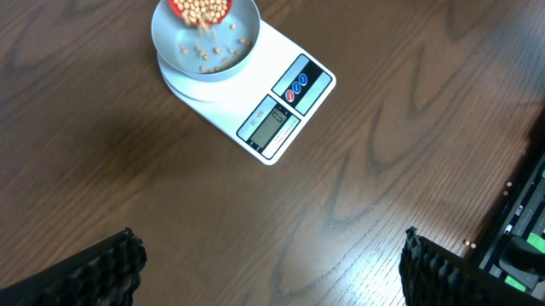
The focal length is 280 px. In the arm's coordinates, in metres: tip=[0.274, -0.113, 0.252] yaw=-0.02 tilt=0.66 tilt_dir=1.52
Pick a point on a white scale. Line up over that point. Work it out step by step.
White scale: pixel (260, 105)
Spot straight below the gripper: (268, 221)
Gap right in the image ≈ -0.013 m
Gap up in the image ≈ 0.145 m
Image right, in the arm's axes = (cos(yaw), sin(yaw)) = (cos(-0.02), sin(-0.02)) = (1.000, -0.020)
Image up, in the arm's axes = (-sin(yaw), cos(yaw)) = (0.020, 1.000)
Move = gap right × image right + gap up × image up = -0.013 × (1.000, -0.020) + 0.145 × (0.020, 1.000) = (-0.010, 0.145) m
Goal = tip + move = (0.274, -0.113) + (-0.010, 0.145) = (0.264, 0.032) m
Length of the move = √((-0.010)² + 0.145²) = 0.145 m
Lined up before moving (within 0.02 m)? 0.145 ≥ 0.02, so no
